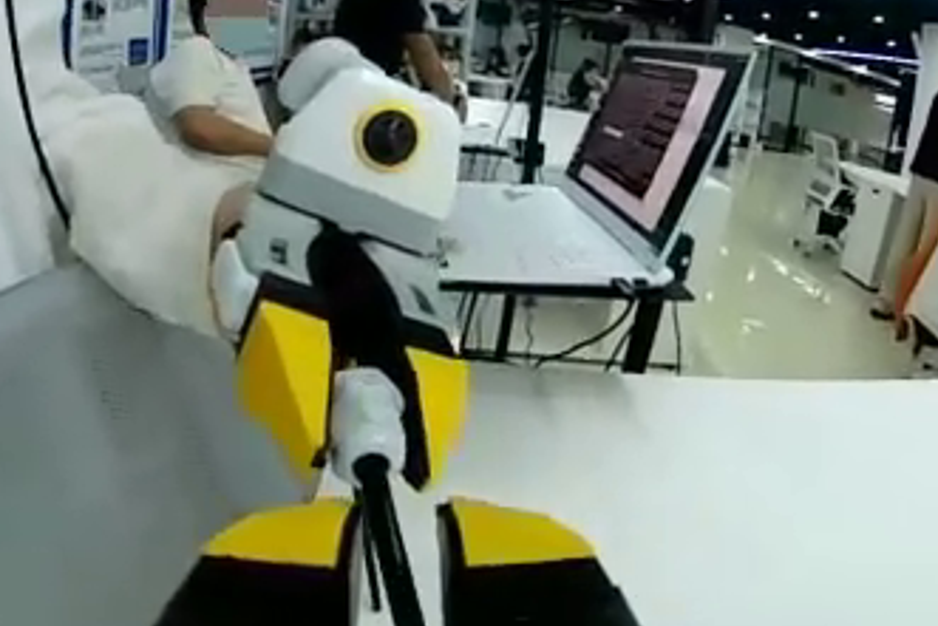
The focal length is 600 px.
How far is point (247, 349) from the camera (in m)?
0.178
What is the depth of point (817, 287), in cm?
296.4
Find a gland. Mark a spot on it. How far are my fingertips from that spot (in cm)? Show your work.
Where the fingertips would meet: at (428, 511), depth ≈ 12.5 cm
Gland: at (369, 423), depth ≈ 14.8 cm
Forward = object depth − fingertip depth = 14.8 − 12.5 = 2.3 cm
Right of the fingertips ≈ -1.4 cm
Down from the fingertips ≈ -1.4 cm
Distance = √(forward² + right² + down²) = √(2.3² + (-1.4)² + (-1.4)²) = 3.0 cm
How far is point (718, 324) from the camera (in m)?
2.495
